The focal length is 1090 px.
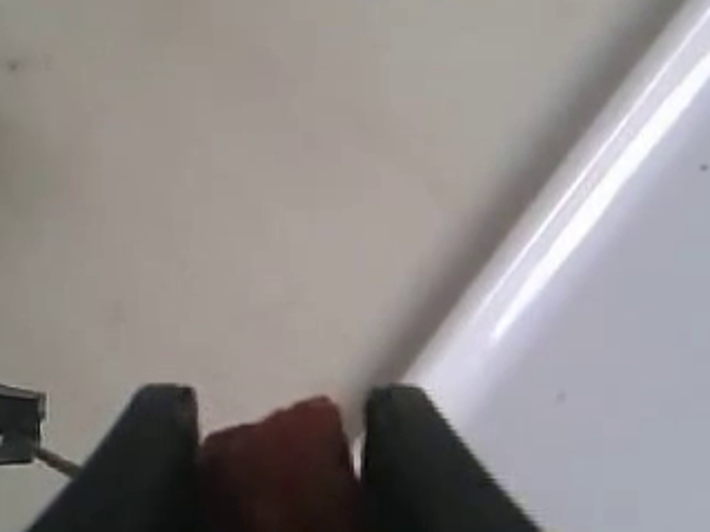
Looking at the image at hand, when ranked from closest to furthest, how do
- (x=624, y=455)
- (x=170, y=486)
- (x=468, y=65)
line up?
(x=170, y=486) → (x=624, y=455) → (x=468, y=65)

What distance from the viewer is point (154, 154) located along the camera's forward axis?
39.2 centimetres

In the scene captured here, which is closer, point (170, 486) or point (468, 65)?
point (170, 486)

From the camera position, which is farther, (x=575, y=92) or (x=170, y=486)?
(x=575, y=92)

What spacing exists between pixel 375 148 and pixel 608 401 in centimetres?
10.4

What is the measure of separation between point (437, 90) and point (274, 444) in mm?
228

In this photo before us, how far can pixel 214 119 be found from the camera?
1.237 ft

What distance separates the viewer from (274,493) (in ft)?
0.35

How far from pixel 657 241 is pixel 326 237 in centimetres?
10.4

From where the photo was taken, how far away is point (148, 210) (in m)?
0.39

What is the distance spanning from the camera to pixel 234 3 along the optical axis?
378mm

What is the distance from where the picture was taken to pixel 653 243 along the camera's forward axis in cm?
28.1

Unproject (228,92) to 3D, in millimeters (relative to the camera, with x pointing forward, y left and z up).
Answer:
(374, 44, 60)

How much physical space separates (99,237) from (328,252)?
10.8 cm

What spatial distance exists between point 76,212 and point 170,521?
1.095 feet

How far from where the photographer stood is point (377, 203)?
1.092 ft

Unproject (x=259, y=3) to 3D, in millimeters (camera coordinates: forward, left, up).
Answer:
(371, 33, 91)

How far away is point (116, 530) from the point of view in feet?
0.28

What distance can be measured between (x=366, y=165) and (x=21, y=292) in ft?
0.55

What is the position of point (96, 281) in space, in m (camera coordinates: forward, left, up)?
(0.402, 0.095, -0.006)

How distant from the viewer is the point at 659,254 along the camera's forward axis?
280 mm

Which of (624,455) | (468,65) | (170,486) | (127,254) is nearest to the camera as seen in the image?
(170,486)

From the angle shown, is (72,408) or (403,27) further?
(72,408)
